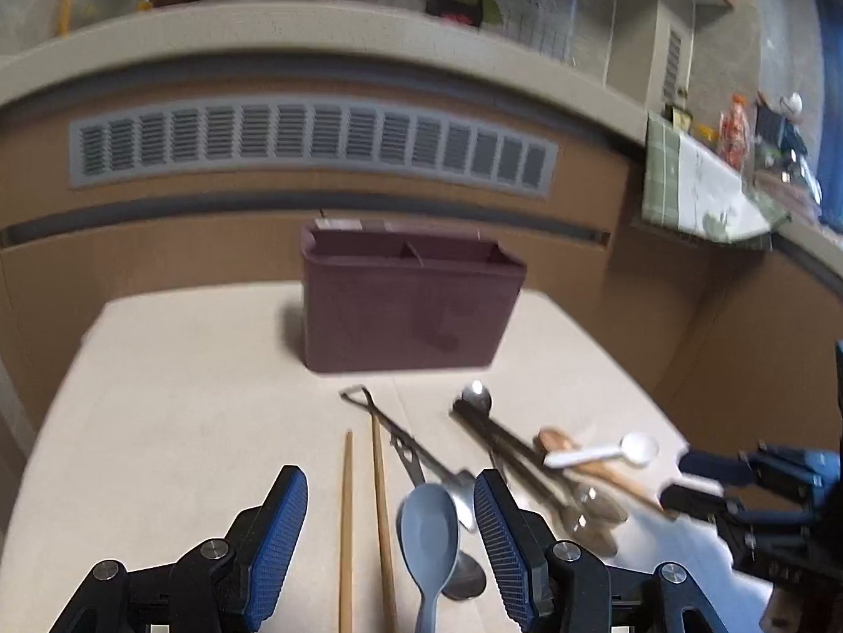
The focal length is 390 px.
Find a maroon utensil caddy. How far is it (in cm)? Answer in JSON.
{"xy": [388, 299], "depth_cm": 28.9}
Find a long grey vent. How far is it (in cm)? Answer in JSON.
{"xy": [260, 129], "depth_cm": 32.4}
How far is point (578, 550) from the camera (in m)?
0.072
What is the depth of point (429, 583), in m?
0.189
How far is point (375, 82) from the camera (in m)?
0.323
